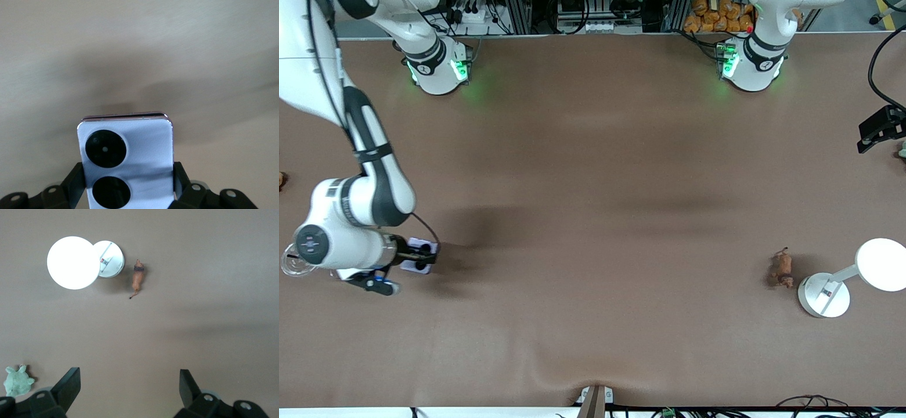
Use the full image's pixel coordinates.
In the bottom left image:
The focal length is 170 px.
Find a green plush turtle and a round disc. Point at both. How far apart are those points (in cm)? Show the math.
Green plush turtle: at (17, 381), depth ≈ 62.0 cm
Round disc: at (72, 262), depth ≈ 37.6 cm
Offset in the image plane ≈ 47.3 cm
Depth offset = 62.0 - 37.6 = 24.4 cm
Distance = √(offset in the image plane² + depth offset²) = √(47.3² + 24.4²) = 53.2 cm
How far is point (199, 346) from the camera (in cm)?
62.2
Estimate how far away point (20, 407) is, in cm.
10.3
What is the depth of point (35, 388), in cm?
66.2
